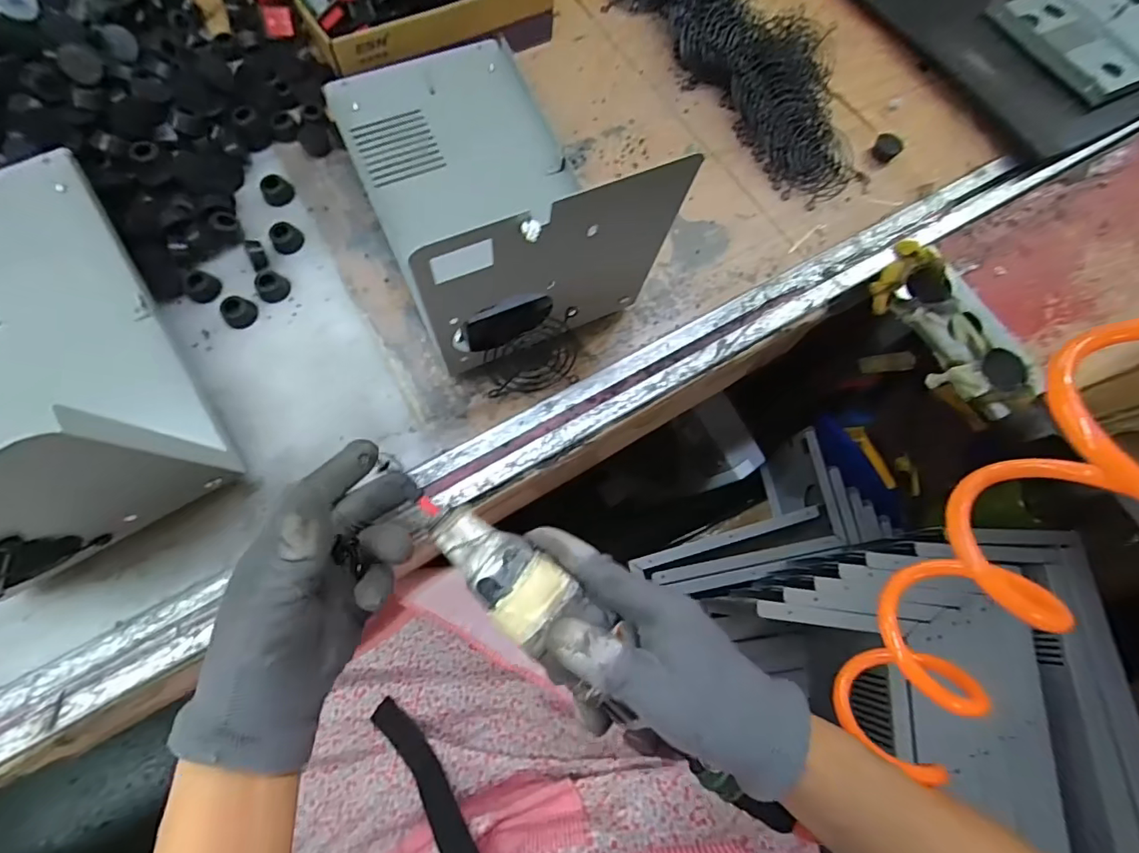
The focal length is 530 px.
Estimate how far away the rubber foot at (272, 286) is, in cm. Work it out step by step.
Edge pixels: (254, 286), (291, 286)
Actual size ≈ 2.8 cm
Apparent size = 291 - 254 = 37 px
Depth = focal length * actual size / apparent size = 530 * 2.8 / 37 = 40.1 cm
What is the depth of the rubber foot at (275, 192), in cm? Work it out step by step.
Edge pixels: (259, 190), (295, 190)
Actual size ≈ 2.8 cm
Apparent size = 295 - 259 = 36 px
Depth = focal length * actual size / apparent size = 530 * 2.8 / 36 = 41.2 cm
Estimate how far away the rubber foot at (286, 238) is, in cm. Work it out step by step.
Edge pixels: (269, 238), (304, 238)
Actual size ≈ 2.8 cm
Apparent size = 304 - 269 = 35 px
Depth = focal length * actual size / apparent size = 530 * 2.8 / 35 = 42.4 cm
